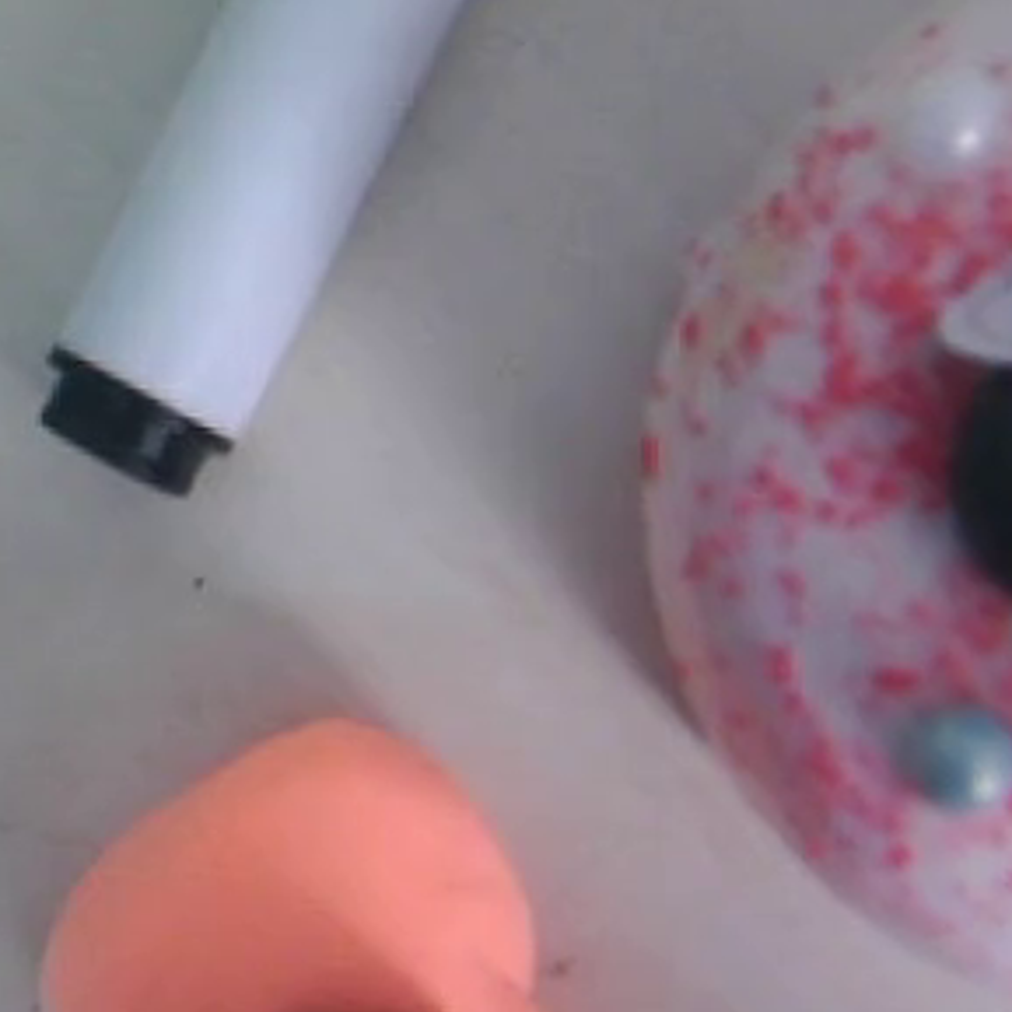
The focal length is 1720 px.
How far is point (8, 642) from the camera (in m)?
0.138
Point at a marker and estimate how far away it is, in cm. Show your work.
Pixel: (323, 47)
Endpoints: (172, 117), (356, 211)
Size in pixels = sqrt((356 - 172)**2 + (211 - 117)**2) = 207 px
Real size ~ 1.5 cm
Depth = focal length * real size / size in pixels = 1720 * 1.5 / 207 = 12.5 cm
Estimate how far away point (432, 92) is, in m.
0.132
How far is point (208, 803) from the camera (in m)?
0.122
